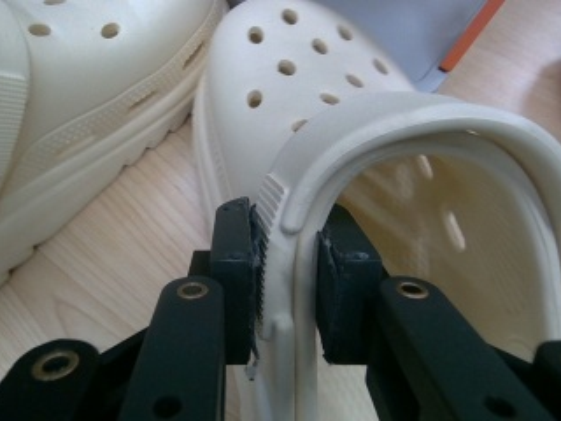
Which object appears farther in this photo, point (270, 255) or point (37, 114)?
point (37, 114)

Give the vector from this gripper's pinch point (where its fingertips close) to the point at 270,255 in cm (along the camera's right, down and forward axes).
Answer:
(-0.1, 0.3, -2.9)

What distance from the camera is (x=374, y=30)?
0.23 m

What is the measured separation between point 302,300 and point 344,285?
1.5 centimetres

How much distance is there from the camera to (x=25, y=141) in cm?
13.9

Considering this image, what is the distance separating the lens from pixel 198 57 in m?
0.19

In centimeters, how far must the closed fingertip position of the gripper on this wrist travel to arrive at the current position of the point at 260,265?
2.9

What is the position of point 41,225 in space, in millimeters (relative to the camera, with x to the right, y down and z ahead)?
(-113, 7, 171)

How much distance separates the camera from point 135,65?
160mm

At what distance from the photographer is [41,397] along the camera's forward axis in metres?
0.05

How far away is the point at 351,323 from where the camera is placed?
0.251 feet

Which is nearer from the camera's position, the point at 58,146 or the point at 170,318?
the point at 170,318

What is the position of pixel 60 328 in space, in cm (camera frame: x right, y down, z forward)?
(-10.3, 5.6, 17.0)

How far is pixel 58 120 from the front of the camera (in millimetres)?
145

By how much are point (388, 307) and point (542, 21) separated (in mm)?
278

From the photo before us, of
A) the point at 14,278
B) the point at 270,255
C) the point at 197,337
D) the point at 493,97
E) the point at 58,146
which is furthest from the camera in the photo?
the point at 493,97

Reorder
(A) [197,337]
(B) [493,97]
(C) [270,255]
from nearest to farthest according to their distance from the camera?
1. (A) [197,337]
2. (C) [270,255]
3. (B) [493,97]

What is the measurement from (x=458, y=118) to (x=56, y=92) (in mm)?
137

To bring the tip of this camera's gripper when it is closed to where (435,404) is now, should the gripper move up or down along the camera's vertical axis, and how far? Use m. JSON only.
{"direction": "down", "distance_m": 0.019}

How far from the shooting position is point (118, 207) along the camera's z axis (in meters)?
0.19

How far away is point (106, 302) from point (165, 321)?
0.13 m

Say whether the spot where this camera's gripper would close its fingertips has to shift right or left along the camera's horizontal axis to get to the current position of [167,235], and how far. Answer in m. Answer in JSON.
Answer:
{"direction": "left", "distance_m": 0.057}

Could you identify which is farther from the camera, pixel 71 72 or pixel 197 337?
pixel 71 72

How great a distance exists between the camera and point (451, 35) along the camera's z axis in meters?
0.23

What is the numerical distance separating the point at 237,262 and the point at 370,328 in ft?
0.10

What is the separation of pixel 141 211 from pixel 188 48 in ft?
0.28

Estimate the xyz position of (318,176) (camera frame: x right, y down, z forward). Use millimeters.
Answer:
(8, -7, 83)
